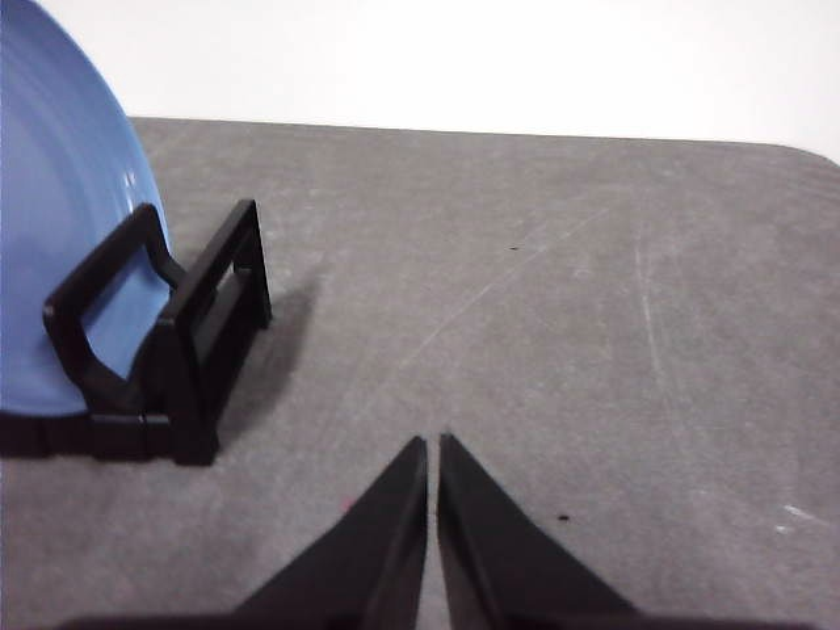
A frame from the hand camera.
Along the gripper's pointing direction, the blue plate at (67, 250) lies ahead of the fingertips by 19.3 centimeters.
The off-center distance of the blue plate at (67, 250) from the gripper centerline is 18.7 centimeters left.
